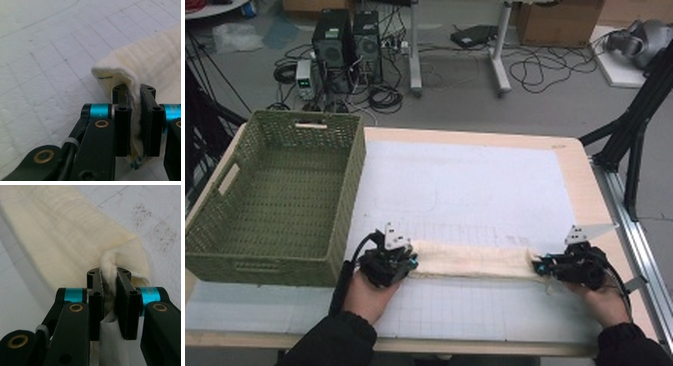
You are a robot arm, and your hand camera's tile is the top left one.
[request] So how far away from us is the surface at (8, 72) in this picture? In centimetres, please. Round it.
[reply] around 14 centimetres
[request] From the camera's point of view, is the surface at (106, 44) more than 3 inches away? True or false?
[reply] true
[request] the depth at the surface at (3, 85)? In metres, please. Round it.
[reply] around 0.13 metres
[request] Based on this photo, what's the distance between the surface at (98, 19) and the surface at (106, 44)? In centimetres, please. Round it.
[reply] around 3 centimetres
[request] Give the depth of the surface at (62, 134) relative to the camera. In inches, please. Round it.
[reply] around 4 inches
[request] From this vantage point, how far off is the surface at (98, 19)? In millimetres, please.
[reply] around 162 millimetres
